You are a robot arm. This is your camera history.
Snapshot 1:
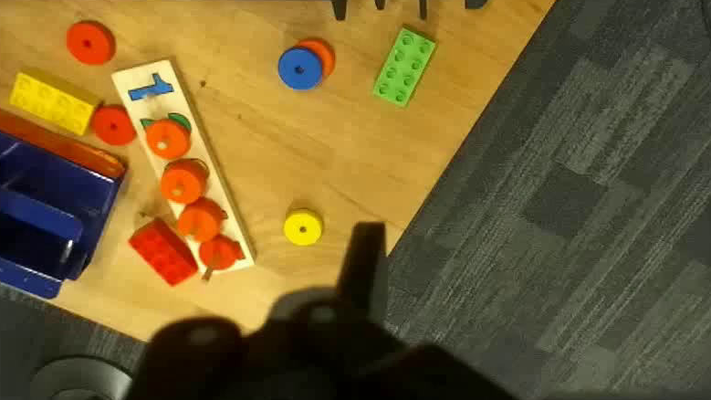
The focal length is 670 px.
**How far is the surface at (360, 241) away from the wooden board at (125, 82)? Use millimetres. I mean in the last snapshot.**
514

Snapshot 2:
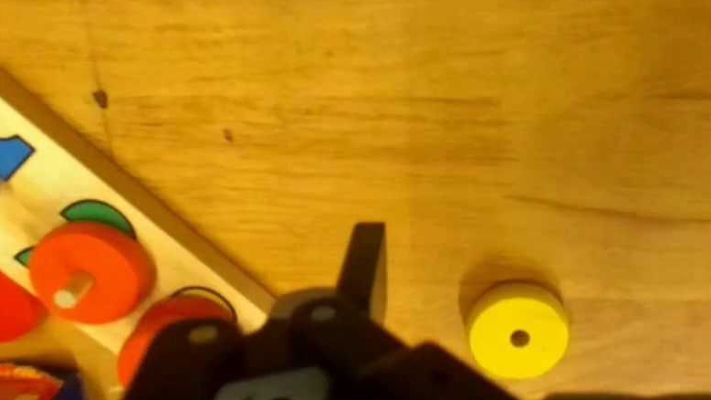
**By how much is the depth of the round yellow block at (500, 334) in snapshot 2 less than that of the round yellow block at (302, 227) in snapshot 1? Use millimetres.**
432

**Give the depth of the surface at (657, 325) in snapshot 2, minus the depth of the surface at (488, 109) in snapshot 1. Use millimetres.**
-1239

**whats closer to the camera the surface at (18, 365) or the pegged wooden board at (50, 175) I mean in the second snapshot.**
pegged wooden board at (50, 175)

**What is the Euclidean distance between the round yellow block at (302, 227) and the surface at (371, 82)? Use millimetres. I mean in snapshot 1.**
163

